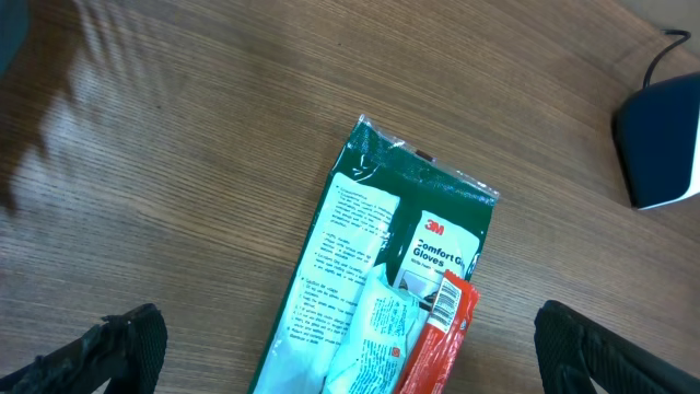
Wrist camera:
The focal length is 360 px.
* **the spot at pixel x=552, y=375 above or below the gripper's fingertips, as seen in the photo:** below
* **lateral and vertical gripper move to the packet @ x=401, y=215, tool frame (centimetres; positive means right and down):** +3.8, +5.4
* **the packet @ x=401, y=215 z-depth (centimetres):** 26.2
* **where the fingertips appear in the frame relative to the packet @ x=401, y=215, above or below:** below
